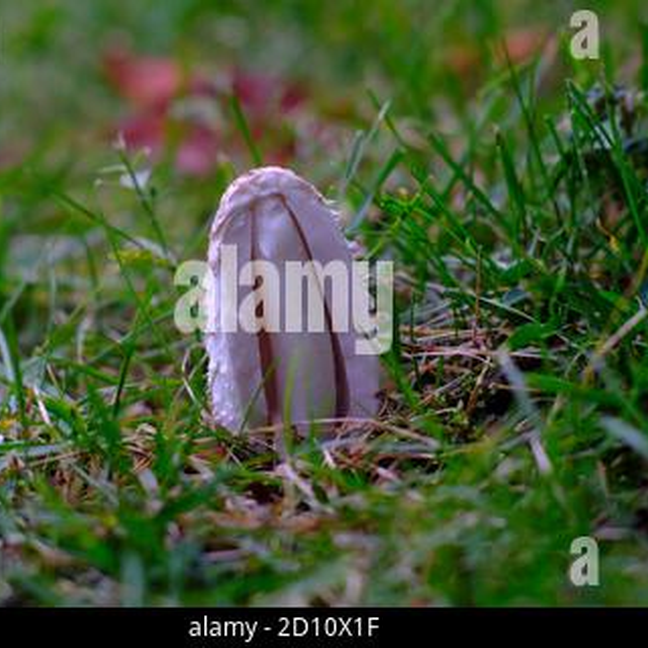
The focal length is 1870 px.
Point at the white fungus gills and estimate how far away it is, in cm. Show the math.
Location: (282, 325)
Opposite edges: (262, 169), (298, 428)
Size in the image = √((298 - 262)² + (428 - 169)²) = 261 px
Physical size ≈ 7.2 cm
Depth = focal length · physical size / size in the image = 1870 · 7.2 / 261 = 51.6 cm
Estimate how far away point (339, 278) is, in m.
0.51
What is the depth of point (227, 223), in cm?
50.4
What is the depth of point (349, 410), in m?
0.53
